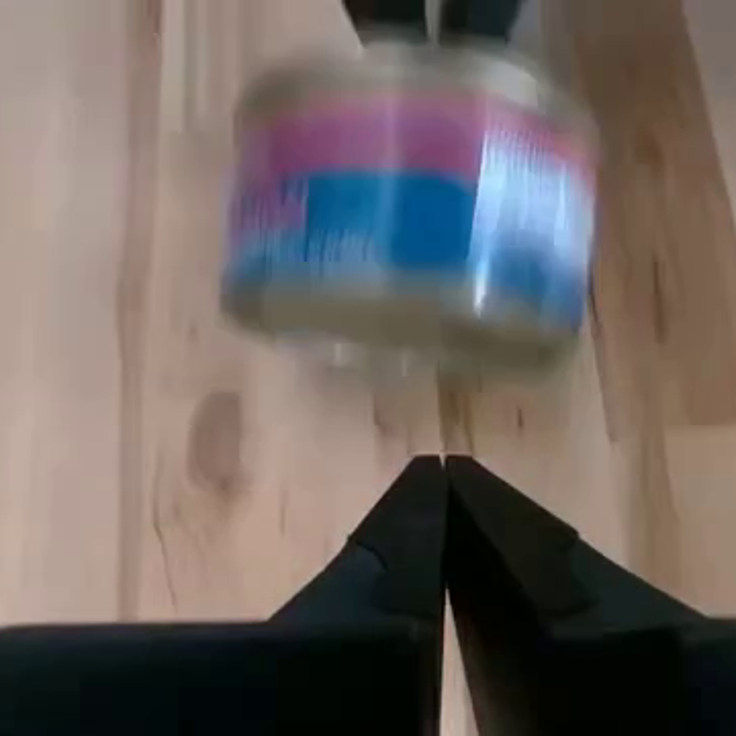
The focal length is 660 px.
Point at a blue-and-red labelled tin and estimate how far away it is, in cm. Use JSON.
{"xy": [418, 187], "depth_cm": 11.4}
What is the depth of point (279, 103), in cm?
12.3
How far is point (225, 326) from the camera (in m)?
0.202
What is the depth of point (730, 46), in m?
0.201
